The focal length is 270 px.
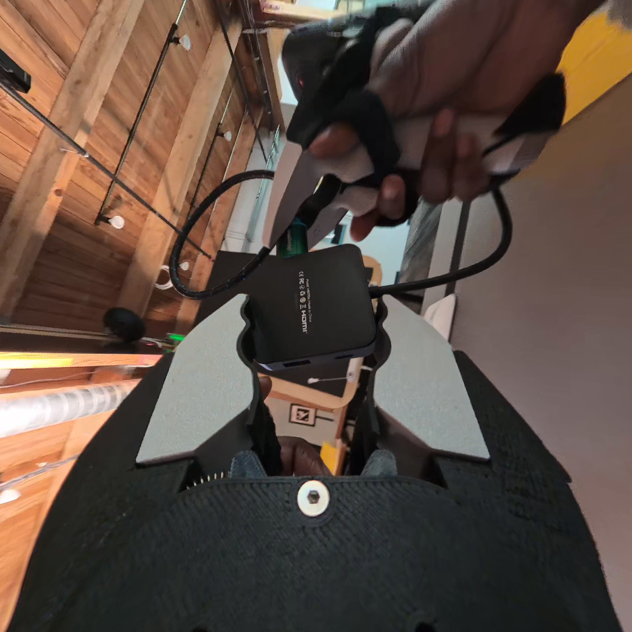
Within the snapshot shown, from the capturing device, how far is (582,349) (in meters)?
0.230

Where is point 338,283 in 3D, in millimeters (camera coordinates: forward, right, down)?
(130, 11, -16)

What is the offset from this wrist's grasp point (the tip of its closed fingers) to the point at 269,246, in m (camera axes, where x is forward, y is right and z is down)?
(0.011, -0.027, -0.031)

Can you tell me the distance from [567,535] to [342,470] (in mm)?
1919

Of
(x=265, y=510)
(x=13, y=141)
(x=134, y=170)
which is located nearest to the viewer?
(x=265, y=510)

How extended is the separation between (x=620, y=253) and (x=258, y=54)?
5.686m

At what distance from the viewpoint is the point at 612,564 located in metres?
0.173

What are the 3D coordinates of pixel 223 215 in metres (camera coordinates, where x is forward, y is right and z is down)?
(4.644, -1.623, -1.755)

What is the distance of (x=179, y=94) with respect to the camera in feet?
10.847

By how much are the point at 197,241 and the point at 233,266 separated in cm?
426.3

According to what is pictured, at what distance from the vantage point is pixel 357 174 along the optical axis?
147 millimetres

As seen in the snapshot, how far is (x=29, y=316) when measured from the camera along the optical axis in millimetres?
2261

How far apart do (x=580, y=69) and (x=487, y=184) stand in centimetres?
25.0

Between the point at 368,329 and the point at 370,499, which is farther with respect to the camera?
the point at 368,329

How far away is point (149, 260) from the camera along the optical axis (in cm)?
317.5

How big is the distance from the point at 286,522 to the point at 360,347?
7.6cm

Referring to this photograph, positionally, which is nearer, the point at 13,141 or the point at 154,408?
the point at 154,408

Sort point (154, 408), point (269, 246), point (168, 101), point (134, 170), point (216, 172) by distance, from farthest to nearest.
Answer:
point (216, 172), point (168, 101), point (134, 170), point (269, 246), point (154, 408)

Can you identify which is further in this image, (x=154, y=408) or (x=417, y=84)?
(x=417, y=84)

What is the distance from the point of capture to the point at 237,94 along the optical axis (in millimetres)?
4518

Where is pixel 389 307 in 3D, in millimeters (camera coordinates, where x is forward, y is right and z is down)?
(113, 31, -4)

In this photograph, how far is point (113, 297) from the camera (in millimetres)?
3050

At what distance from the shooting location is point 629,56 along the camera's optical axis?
9.26 inches

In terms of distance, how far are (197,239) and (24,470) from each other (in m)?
3.411

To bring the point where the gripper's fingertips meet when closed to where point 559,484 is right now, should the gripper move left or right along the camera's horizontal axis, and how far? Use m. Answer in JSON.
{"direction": "right", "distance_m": 0.051}

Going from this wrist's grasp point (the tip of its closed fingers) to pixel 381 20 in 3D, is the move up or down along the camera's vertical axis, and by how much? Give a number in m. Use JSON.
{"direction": "up", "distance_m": 0.147}

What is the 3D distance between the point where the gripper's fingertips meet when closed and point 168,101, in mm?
4322
